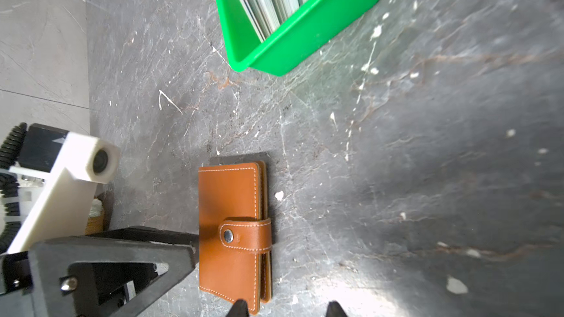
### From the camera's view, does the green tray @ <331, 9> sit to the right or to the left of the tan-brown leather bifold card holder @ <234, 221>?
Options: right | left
right

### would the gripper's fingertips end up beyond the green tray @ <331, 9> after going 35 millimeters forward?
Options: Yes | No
No

